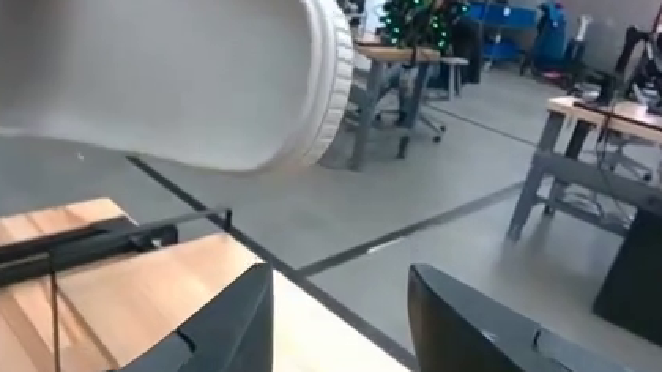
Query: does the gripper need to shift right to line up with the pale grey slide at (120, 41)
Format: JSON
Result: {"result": false}
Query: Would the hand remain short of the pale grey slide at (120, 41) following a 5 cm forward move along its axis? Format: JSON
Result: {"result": true}
